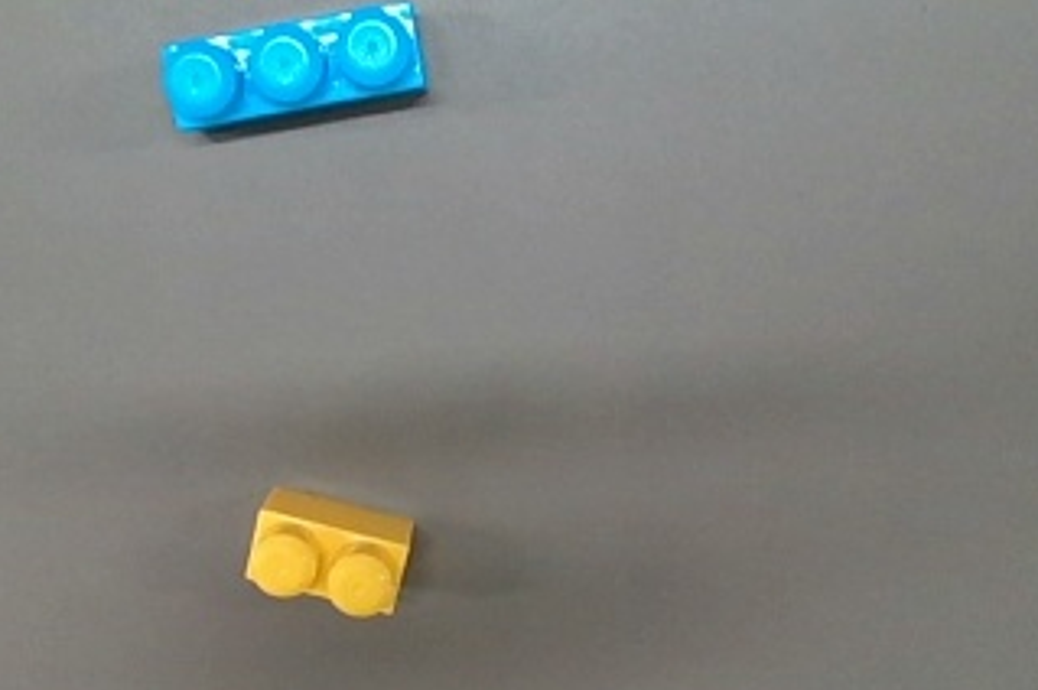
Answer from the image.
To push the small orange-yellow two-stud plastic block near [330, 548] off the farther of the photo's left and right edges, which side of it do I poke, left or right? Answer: left
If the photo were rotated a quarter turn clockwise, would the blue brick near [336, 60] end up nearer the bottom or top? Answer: top
